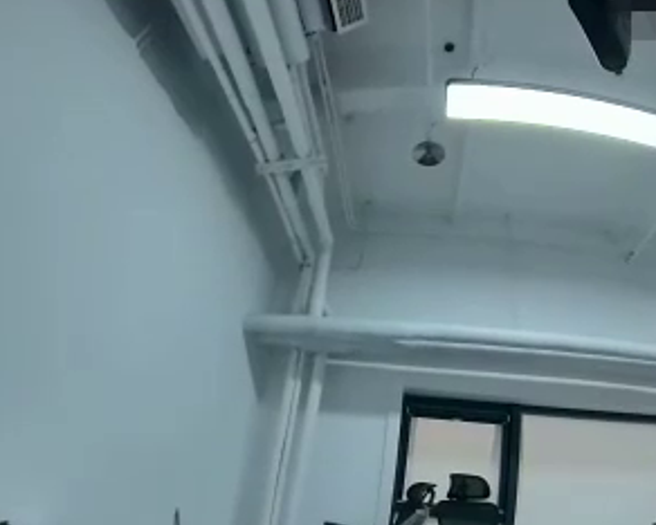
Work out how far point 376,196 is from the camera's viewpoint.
The depth is 3.084 m.

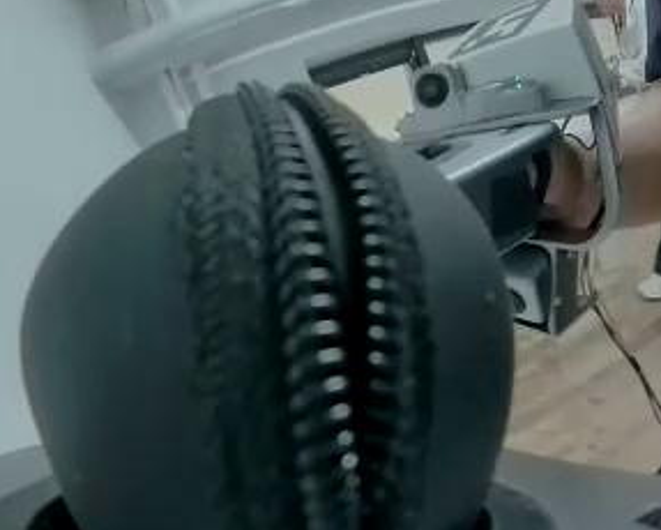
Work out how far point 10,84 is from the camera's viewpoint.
The depth is 0.715 m.

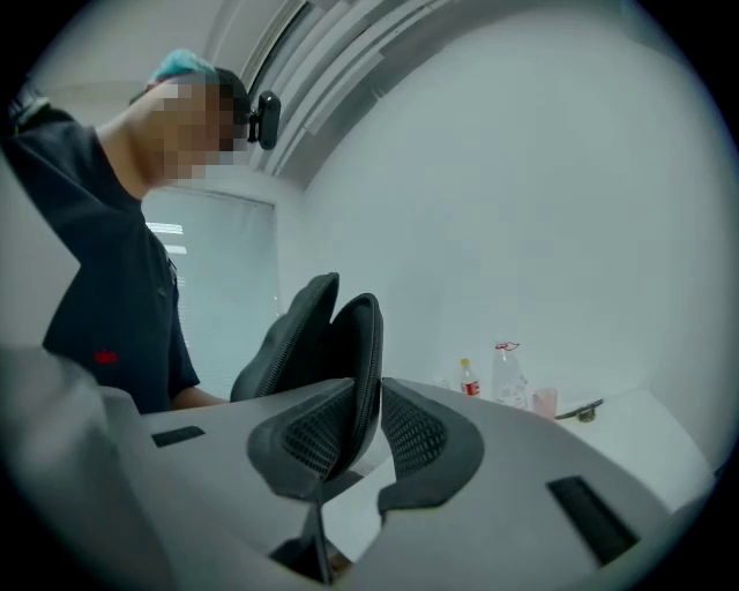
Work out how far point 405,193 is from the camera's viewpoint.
The depth is 0.774 m.

